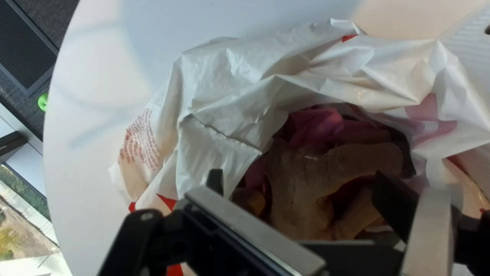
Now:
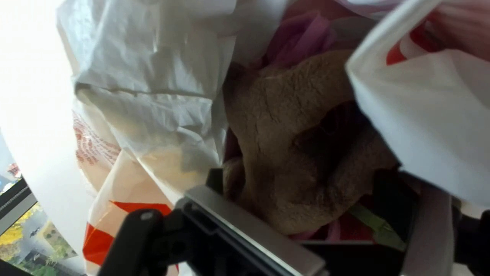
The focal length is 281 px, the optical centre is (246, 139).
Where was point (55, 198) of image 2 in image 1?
[66, 185]
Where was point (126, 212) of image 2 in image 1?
[164, 205]
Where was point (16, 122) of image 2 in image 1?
[66, 111]
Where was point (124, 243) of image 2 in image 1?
on the gripper
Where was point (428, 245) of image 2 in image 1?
on the gripper
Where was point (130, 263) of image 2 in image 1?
on the gripper
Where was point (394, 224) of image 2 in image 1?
on the gripper
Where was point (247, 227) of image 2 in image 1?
on the gripper
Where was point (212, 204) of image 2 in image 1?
on the gripper
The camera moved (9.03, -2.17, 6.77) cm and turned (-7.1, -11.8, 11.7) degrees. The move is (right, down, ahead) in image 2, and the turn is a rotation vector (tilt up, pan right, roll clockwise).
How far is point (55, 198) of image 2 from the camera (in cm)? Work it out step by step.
In image 1: (66, 185)
Lens distortion: small
Corrected for the turn = (66, 185) rotated by (7.1, 11.8, -11.7) degrees = (149, 173)
Parallax in x = 149 - 55 = 94 px
Pixels from centre = 149 - 246 = -97 px
Depth = (focal length * move right - pixels from centre * move ahead) / parallax = (281 * 9.03 - (-97) * 6.77) / 94 = (2537.43 - (-656.69)) / 94 = 3194.12 / 94 = 34.0 cm
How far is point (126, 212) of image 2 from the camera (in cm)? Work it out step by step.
In image 1: (164, 205)
Lens distortion: small
Corrected for the turn = (164, 205) rotated by (7.1, 11.8, -11.7) degrees = (236, 176)
Parallax in x = 236 - 126 = 110 px
Pixels from centre = 236 - 246 = -10 px
Depth = (focal length * move right - pixels from centre * move ahead) / parallax = (281 * 9.03 - (-10) * 6.77) / 110 = (2537.43 - (-67.7)) / 110 = 2605.13 / 110 = 23.7 cm
